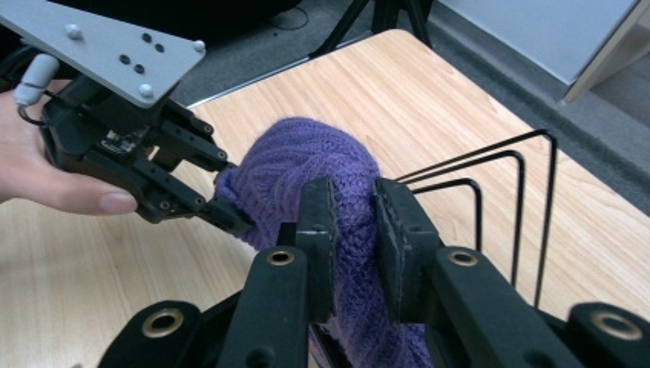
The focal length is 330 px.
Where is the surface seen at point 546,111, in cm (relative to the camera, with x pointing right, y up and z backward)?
(83.2, 27.2, -123.9)

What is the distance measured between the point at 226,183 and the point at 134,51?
0.104 metres

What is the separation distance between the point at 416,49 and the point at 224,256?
0.397 meters

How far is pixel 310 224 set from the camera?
0.258 feet

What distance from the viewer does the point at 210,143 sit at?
0.245m

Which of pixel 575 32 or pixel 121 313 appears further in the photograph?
pixel 575 32

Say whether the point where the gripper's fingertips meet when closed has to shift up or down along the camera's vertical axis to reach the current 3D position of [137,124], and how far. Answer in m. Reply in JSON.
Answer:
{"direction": "up", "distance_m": 0.038}

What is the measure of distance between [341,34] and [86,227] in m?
1.256

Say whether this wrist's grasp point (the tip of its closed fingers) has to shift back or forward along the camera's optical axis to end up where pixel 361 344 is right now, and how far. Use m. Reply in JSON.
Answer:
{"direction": "back", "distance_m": 0.019}

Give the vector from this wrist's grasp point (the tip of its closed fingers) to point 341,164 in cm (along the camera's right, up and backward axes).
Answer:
(-0.3, 1.4, -1.3)

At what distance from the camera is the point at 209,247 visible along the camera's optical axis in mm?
327

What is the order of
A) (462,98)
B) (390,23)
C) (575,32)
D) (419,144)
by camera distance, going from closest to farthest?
(419,144), (462,98), (575,32), (390,23)

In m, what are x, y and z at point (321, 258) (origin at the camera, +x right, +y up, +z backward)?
(-0.001, -0.017, -0.076)

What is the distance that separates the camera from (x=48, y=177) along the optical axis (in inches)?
6.96

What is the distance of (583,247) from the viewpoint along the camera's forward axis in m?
0.324

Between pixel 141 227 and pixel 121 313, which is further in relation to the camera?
pixel 141 227

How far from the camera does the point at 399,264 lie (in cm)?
7.6

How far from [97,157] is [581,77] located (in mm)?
1484

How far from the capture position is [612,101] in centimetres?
126.4

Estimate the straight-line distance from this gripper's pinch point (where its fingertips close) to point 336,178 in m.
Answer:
0.010

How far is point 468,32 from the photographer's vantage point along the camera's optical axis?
144.9 cm

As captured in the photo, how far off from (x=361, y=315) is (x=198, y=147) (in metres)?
0.180

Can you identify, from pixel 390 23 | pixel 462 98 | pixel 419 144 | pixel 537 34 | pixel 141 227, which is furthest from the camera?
pixel 390 23

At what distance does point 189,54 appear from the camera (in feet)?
0.584

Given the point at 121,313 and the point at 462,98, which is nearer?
the point at 121,313

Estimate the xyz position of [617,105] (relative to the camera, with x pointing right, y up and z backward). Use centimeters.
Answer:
(110.9, 29.8, -125.4)

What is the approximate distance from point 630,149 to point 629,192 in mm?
195
